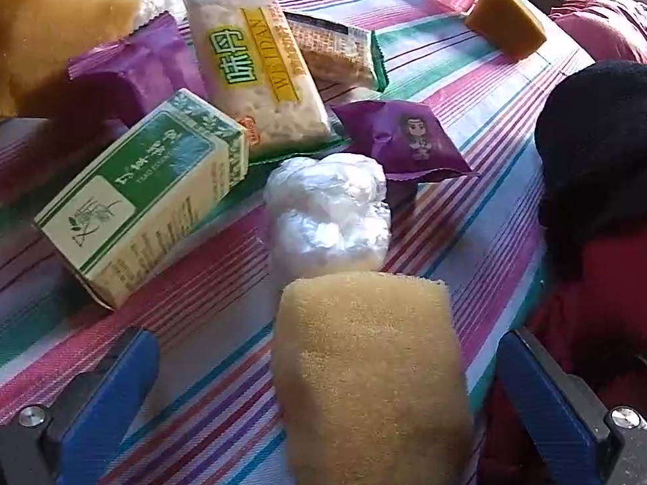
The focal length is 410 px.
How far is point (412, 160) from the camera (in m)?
0.18
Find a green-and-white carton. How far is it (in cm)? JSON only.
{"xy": [145, 194], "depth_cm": 11.3}
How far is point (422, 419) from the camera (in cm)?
9.9
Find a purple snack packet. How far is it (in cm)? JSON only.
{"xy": [399, 141], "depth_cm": 17.7}
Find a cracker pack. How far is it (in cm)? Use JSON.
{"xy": [257, 72], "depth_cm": 17.4}
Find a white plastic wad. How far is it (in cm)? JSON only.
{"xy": [327, 210], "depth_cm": 13.0}
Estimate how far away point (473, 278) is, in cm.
18.3
